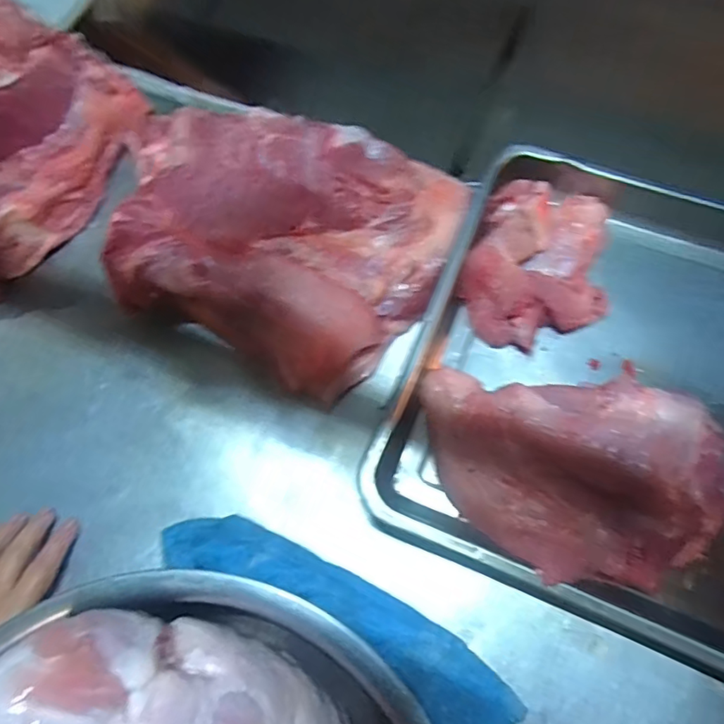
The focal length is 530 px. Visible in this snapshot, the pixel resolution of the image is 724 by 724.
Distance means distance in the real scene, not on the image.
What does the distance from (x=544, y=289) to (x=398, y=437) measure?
190mm

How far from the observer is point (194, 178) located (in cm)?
49.2

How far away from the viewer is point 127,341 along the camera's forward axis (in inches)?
20.87

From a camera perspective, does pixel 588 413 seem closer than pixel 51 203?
Yes

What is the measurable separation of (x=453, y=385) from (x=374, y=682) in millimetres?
244

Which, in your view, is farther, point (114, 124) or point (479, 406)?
point (114, 124)

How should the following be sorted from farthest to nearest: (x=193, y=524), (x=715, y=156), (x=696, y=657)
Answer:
(x=715, y=156), (x=193, y=524), (x=696, y=657)

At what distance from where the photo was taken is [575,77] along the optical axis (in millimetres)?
1357

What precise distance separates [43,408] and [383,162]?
1.335ft

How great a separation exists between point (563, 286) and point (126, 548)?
45.5 cm

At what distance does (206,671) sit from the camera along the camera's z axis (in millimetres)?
314

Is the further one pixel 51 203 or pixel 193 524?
pixel 51 203

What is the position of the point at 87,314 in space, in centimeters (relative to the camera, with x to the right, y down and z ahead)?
(-28.4, -4.9, 54.9)

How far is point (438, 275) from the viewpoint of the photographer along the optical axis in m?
0.50

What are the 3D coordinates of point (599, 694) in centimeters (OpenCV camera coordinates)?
(18.4, 25.7, 40.9)

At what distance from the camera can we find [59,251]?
567 mm

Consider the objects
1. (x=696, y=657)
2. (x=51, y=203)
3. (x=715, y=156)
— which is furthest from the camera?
(x=715, y=156)

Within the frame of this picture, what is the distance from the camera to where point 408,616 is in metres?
0.43

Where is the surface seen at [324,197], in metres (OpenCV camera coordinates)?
(-0.035, -0.153, 0.492)

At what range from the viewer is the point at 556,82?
54.06 inches

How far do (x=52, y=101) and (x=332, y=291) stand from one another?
0.38m

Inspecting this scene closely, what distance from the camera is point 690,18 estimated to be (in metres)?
1.19

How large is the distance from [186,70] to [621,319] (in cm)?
108.8
